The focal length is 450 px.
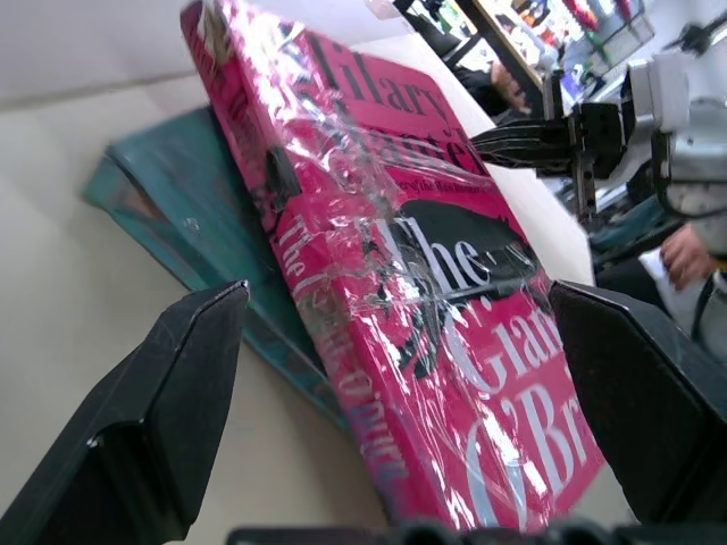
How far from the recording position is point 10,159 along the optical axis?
148 millimetres

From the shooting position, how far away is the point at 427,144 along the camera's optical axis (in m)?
0.271

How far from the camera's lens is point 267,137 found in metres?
0.179

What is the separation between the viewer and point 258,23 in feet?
0.674

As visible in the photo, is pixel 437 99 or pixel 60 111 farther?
pixel 437 99

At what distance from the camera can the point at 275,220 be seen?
17.8cm

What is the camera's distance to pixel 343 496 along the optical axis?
163 millimetres

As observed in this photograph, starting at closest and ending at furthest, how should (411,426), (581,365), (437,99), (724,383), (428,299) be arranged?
(724,383) → (581,365) → (411,426) → (428,299) → (437,99)

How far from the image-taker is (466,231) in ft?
0.816

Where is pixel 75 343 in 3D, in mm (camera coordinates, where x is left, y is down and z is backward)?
(86, 21, -132)

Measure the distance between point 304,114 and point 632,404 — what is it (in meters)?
0.171

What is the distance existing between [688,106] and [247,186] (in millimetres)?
258

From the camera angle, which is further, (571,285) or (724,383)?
(571,285)

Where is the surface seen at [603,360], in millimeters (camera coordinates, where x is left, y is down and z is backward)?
(-44, 16, -82)

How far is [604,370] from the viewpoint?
0.268 feet

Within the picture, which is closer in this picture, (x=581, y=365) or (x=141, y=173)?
(x=581, y=365)

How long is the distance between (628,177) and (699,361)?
302 mm

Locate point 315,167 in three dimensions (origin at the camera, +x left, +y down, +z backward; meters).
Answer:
(0.020, -0.044, -0.185)

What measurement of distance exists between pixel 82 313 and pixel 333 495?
104mm

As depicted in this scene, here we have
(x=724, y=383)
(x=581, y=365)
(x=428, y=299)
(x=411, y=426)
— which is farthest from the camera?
(x=428, y=299)

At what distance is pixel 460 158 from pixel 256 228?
16.3 centimetres

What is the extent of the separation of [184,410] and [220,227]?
117 millimetres

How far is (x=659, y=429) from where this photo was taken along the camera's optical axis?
0.067 meters
